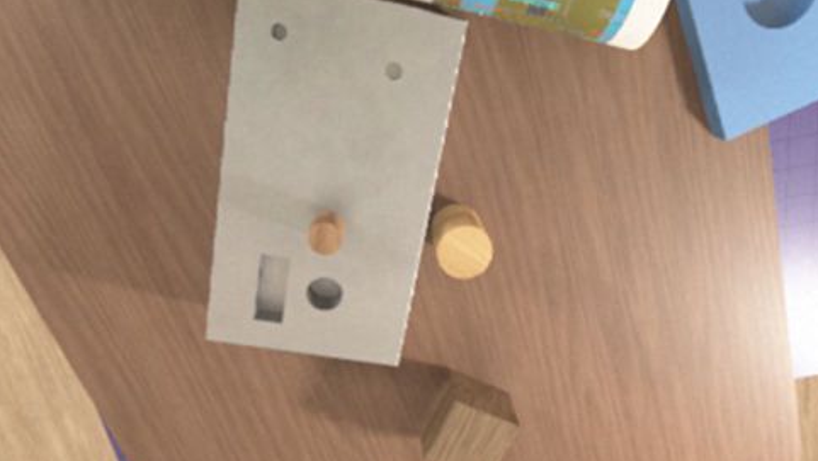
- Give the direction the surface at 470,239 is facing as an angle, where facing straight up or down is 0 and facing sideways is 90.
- 1 deg
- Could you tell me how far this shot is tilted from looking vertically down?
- 16 deg
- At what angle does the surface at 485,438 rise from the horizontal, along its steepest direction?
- 0 deg
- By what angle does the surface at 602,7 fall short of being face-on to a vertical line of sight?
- 36 deg
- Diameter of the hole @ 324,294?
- 2 cm
